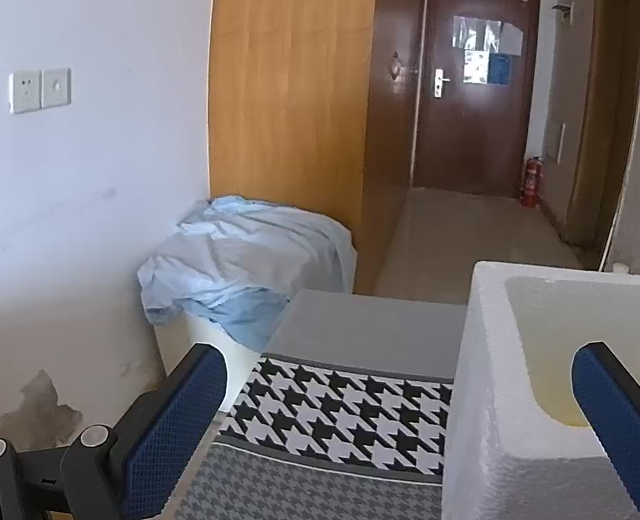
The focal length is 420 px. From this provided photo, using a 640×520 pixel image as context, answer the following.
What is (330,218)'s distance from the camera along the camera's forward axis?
1.47 meters

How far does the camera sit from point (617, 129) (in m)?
1.95

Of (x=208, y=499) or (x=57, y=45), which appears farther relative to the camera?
(x=57, y=45)

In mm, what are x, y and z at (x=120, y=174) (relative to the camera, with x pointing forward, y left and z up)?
(1051, 559, 219)

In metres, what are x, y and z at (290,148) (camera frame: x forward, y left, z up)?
(1.403, 0.108, 0.377)

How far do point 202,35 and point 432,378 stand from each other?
133.7 centimetres

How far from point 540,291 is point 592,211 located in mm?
2755

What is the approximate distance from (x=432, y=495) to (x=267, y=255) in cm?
98.1

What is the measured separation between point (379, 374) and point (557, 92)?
11.353 feet

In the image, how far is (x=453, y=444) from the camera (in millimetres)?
259

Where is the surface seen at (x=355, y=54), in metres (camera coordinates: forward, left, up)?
(1.213, -0.093, 0.647)

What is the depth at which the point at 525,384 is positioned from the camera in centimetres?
15.9

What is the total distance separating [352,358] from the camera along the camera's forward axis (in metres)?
0.44

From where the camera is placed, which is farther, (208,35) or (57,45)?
(208,35)

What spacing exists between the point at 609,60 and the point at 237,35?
2276 millimetres

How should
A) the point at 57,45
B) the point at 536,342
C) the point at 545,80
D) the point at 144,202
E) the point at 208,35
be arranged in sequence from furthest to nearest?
the point at 545,80 → the point at 208,35 → the point at 144,202 → the point at 57,45 → the point at 536,342

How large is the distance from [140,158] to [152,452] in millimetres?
1198

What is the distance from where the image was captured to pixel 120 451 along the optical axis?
0.235 feet

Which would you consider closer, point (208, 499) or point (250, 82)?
point (208, 499)

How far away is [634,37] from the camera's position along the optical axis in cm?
156.4

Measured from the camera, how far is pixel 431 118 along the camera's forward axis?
11.553 ft

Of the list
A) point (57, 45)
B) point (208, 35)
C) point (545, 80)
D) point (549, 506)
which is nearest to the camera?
point (549, 506)

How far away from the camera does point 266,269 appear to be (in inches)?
44.58
